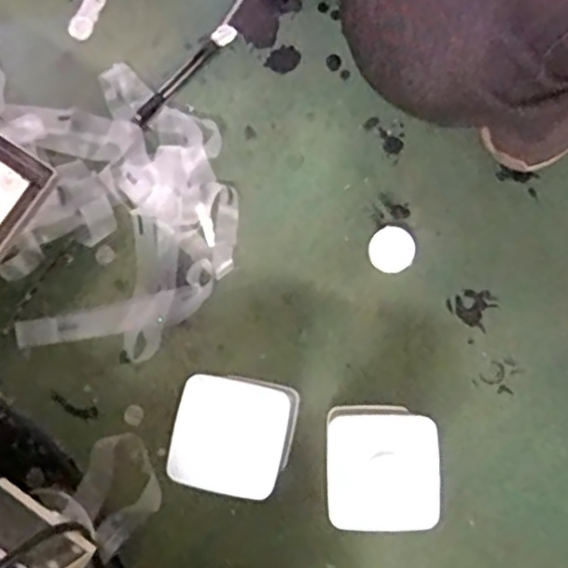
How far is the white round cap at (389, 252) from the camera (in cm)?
68.8
